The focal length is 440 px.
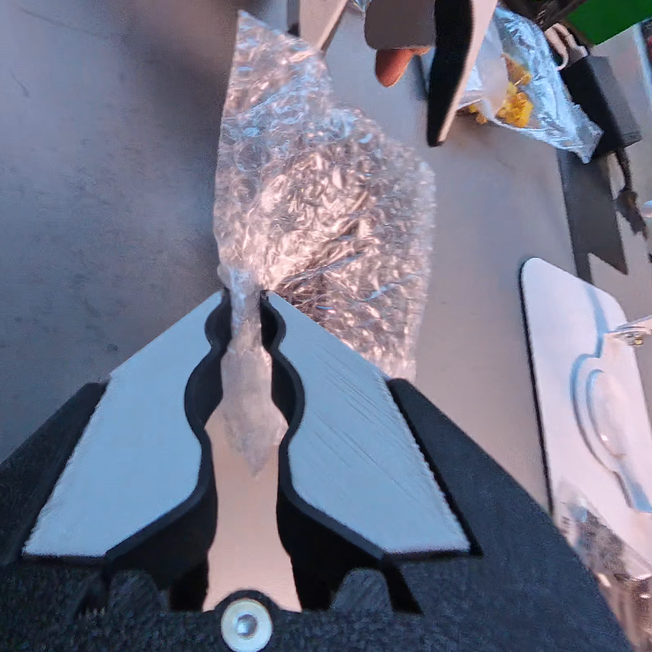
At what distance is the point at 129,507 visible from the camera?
64 millimetres

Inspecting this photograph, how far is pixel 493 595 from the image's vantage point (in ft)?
0.20

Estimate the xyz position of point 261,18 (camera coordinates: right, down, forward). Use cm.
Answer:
(-3.9, -16.9, 24.9)

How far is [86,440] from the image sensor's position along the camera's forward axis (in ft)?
0.24

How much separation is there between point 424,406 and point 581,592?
0.124 feet

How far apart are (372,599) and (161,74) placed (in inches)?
8.57

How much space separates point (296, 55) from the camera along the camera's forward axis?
14.1 centimetres

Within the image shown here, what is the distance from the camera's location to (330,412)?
0.09 metres

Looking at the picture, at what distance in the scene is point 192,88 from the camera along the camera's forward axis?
0.20 m

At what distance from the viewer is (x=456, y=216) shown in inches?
12.94

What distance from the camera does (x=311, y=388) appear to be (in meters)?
0.09

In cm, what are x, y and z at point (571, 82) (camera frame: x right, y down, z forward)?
(24.9, -25.5, 53.5)

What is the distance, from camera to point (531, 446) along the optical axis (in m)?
0.32

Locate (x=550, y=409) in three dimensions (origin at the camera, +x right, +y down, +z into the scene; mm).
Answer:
(147, 59, 335)
